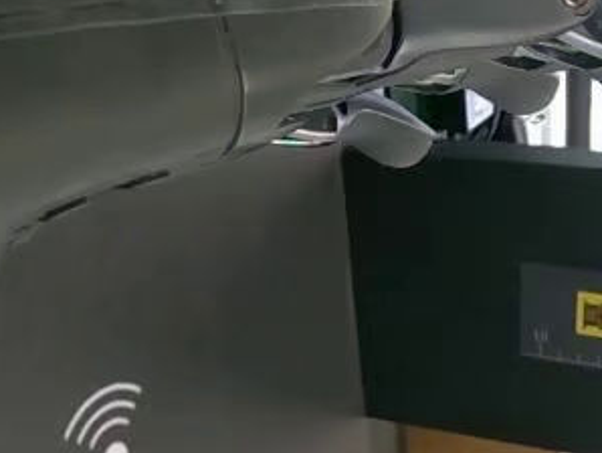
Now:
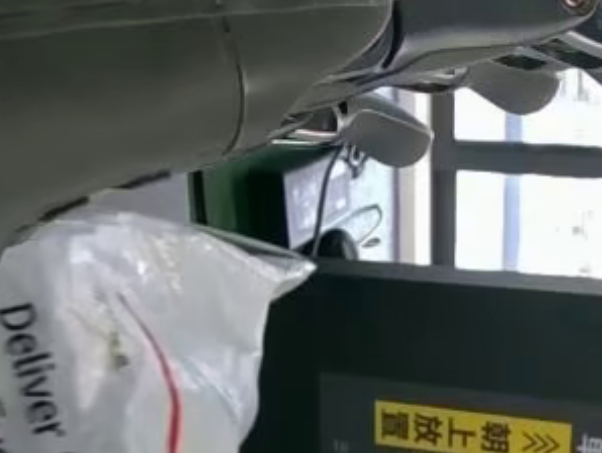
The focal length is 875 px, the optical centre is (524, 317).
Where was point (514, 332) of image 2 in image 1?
out of view
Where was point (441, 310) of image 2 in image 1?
out of view
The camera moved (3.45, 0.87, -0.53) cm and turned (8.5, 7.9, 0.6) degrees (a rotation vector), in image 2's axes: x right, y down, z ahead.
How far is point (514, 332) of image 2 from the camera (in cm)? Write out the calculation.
In image 1: out of view, so can't triangulate
Estimated depth ≈ 34.7 cm
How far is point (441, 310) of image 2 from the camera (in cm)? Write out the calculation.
In image 1: out of view, so can't triangulate
Estimated depth ≈ 35.1 cm
